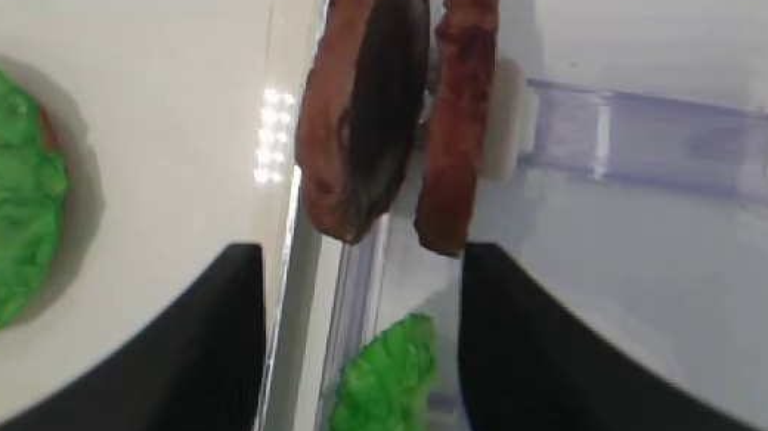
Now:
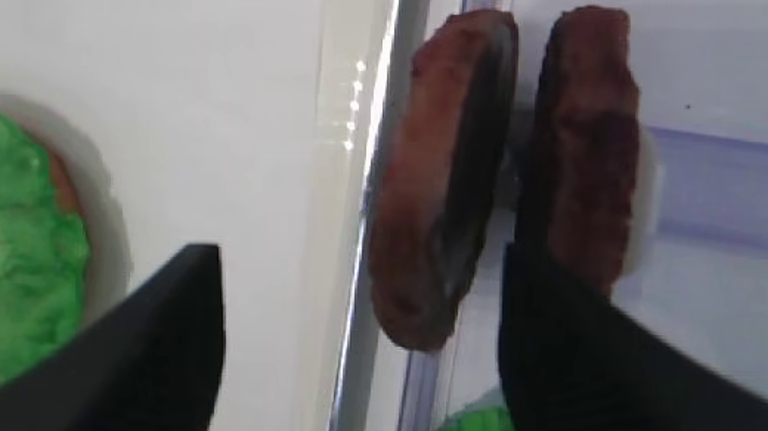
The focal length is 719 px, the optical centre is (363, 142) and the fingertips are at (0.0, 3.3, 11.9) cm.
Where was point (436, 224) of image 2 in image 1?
[344, 115]
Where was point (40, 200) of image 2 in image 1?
[26, 139]
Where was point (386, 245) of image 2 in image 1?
[307, 133]
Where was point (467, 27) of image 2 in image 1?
out of view
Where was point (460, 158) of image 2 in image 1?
[365, 67]
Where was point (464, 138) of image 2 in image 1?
[369, 51]
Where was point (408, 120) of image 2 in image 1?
[325, 38]
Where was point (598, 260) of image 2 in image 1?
[465, 137]
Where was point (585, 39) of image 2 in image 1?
out of view
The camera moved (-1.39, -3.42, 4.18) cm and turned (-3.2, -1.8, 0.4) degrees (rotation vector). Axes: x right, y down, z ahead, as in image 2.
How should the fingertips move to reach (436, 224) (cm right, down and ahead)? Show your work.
Same point in image 1: (344, 115)
Lens distortion: small
With the camera's turn undone = (344, 115) rotated by (3.2, 1.8, -0.4) degrees = (366, 75)
Parallax in y = 75 - 224 = -149 px
Pixels from centre = 75 - 142 = -67 px
Depth = (focal length * move down - pixels from centre * move ahead) / parallax = (719 * (-3.42) - (-67) * 4.18) / (-149) = (-2458.98 - (-280.06)) / (-149) = -2178.92 / (-149) = 14.6 cm
Right of the camera = (x - centre x) * depth / focal length = (436 - 363) * 14.6 / 719 = 1.5 cm
Down from the camera = (y - centre y) * depth / focal length = (224 - 142) * 14.6 / 719 = 1.7 cm
Offset = (right, down, depth) - fingertips = (1.5, 1.7, 14.6) - (0.0, 3.3, 11.9) = (1.5, -1.6, 2.7) cm
Would closing now pinch that exact spot? no
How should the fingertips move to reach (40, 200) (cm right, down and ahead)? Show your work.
Same point in image 1: (26, 139)
Lens distortion: small
With the camera's turn undone = (26, 139) rotated by (3.2, 1.8, -0.4) degrees = (52, 101)
Parallax in y = 101 - 200 = -99 px
Pixels from centre = 101 - 142 = -41 px
Depth = (focal length * move down - pixels from centre * move ahead) / parallax = (719 * (-3.42) - (-41) * 4.18) / (-99) = (-2458.98 - (-171.38)) / (-99) = -2287.6 / (-99) = 23.1 cm
Right of the camera = (x - centre x) * depth / focal length = (40 - 363) * 23.1 / 719 = -10.4 cm
Down from the camera = (y - centre y) * depth / focal length = (200 - 142) * 23.1 / 719 = 1.9 cm
Offset = (right, down, depth) - fingertips = (-10.4, 1.9, 23.1) - (0.0, 3.3, 11.9) = (-10.4, -1.4, 11.2) cm
Would closing now pinch that exact spot? no
